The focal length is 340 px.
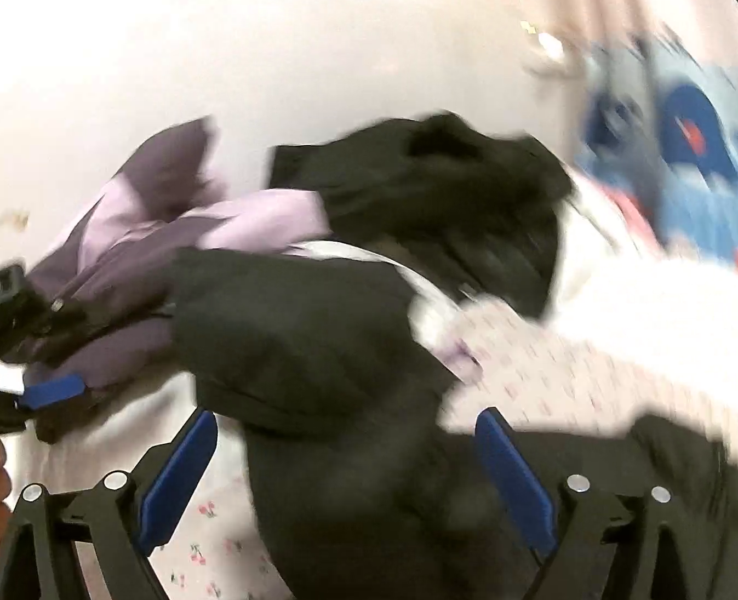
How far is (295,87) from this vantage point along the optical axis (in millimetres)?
570

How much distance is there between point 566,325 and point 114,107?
795 millimetres

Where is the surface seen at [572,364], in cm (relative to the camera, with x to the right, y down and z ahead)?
(27.2, 8.1, 38.4)

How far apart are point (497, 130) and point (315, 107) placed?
563mm

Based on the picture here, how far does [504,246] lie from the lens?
444 millimetres

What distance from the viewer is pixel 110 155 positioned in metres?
0.398

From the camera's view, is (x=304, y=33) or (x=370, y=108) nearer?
(x=304, y=33)

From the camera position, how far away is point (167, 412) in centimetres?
24.2

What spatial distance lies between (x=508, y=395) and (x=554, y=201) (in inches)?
10.95

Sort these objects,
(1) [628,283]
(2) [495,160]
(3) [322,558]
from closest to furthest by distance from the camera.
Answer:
1. (3) [322,558]
2. (2) [495,160]
3. (1) [628,283]

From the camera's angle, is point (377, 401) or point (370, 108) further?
point (370, 108)

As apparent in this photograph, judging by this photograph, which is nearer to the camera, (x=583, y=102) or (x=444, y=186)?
(x=444, y=186)

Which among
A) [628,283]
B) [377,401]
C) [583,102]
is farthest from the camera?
[583,102]

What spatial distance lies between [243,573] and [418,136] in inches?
23.16

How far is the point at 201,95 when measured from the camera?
18.22 inches

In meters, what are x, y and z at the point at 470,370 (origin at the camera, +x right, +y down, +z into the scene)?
(0.125, 0.084, 0.396)

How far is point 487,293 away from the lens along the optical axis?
0.434 m

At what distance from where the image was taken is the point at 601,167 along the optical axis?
64.4 centimetres

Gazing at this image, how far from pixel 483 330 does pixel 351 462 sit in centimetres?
27.7

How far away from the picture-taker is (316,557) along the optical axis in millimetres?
178

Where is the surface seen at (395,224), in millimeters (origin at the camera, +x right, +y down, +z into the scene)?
(34, -93, 410)

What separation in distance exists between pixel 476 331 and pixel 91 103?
0.695 metres

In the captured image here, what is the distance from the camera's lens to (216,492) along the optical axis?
0.228 m
